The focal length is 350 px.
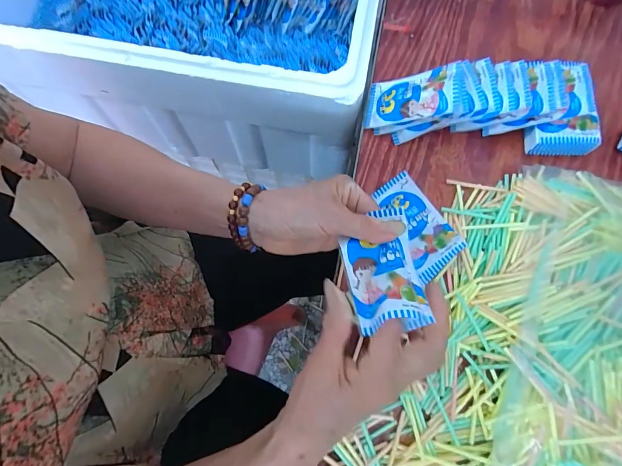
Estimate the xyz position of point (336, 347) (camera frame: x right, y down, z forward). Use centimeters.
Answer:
(1.8, 8.1, 24.9)

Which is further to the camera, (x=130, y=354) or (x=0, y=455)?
(x=130, y=354)

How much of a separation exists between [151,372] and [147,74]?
1.150 ft

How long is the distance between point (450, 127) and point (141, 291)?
387 mm

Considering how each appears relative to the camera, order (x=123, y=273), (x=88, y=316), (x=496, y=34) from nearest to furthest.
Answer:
1. (x=88, y=316)
2. (x=123, y=273)
3. (x=496, y=34)

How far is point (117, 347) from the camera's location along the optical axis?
325 millimetres

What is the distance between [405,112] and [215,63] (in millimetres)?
230

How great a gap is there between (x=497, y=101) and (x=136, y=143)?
1.251 ft

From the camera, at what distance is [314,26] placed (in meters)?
0.58

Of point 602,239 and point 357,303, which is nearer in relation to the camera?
point 357,303

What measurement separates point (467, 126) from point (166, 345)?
408 millimetres

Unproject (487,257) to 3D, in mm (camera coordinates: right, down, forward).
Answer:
(183, 25, 367)

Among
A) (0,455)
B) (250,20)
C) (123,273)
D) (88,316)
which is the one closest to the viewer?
(0,455)

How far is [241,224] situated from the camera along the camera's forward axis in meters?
0.29

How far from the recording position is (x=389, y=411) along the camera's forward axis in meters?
0.34

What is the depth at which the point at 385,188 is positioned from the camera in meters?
0.39

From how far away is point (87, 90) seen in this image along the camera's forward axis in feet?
1.62

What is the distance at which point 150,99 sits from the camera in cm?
49.1

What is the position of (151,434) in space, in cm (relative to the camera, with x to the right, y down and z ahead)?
(-16.7, 21.1, 36.8)

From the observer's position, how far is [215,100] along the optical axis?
46.0cm

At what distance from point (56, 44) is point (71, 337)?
0.38m

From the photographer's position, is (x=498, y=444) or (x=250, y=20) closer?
(x=498, y=444)

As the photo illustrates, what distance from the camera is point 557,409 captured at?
30.1 centimetres
